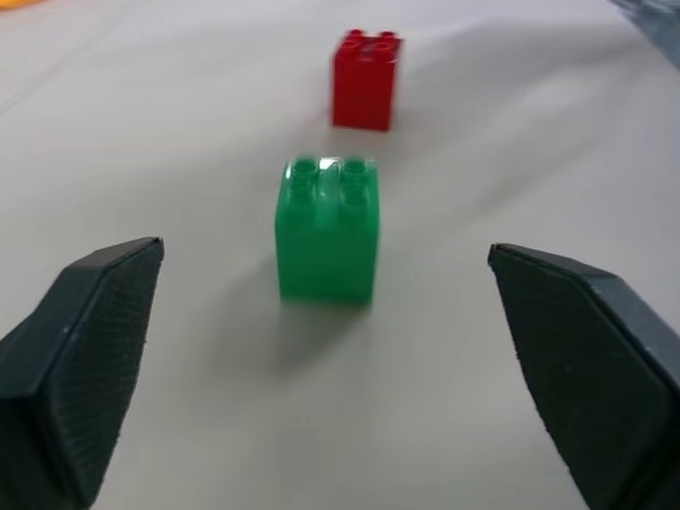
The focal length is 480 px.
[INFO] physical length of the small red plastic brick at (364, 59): 1.9 in.
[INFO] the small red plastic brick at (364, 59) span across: 1.3 in.
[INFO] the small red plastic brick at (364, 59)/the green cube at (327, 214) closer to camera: The green cube.
